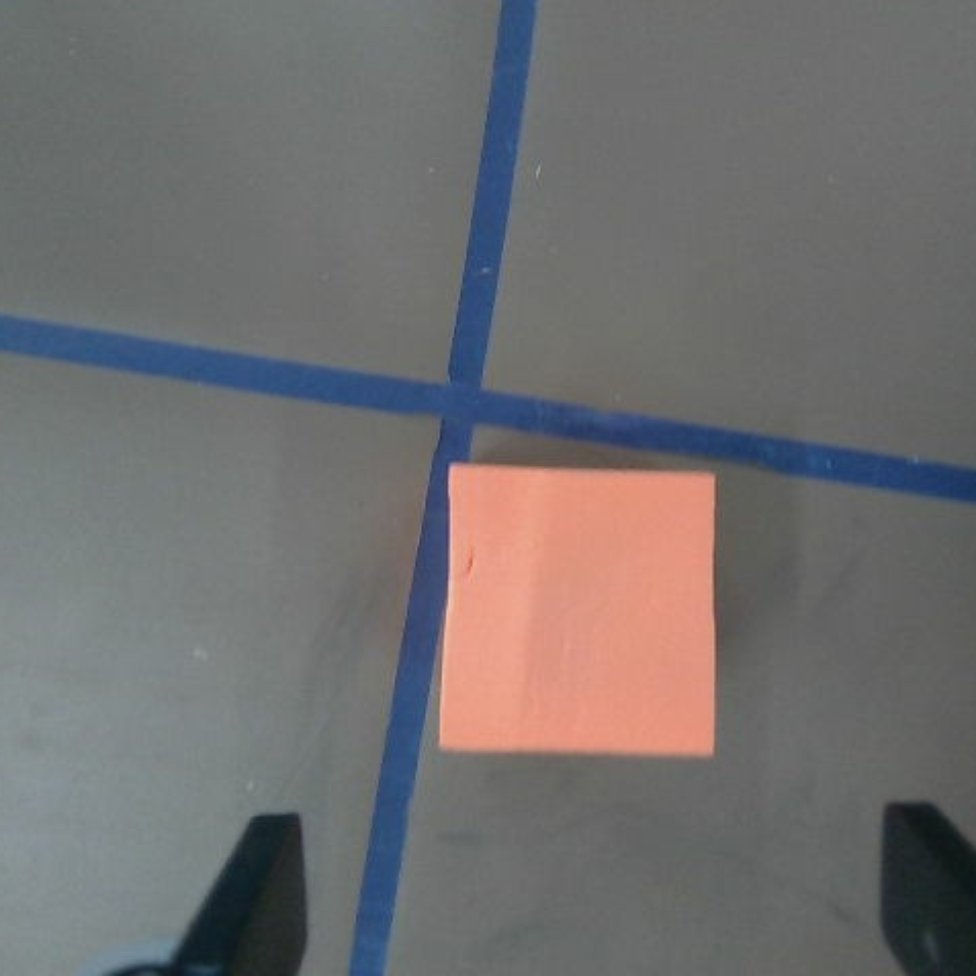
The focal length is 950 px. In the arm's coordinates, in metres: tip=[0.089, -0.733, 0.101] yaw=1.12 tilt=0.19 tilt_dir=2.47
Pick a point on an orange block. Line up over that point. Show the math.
Orange block: pixel (582, 618)
Going straight down, the gripper lands at: (548, 726)
Error right in the picture ≈ 0.004 m
Error up in the picture ≈ 0.033 m
Picture right, in the arm's axes = (cos(yaw), sin(yaw)) = (cos(1.12), sin(1.12)) = (0.436, 0.900)
Picture up, in the arm's axes = (-sin(yaw), cos(yaw)) = (-0.900, 0.436)
Move = error right × picture right + error up × picture up = 0.004 × (0.436, 0.900) + 0.033 × (-0.900, 0.436) = (-0.028, 0.018) m
Goal = tip + move = (0.089, -0.733) + (-0.028, 0.018) = (0.061, -0.715) m
Distance to move = √((-0.028)² + 0.018²) = 0.033 m
Lined up before the move (within 0.02 m)? 0.033 ≥ 0.02, so no
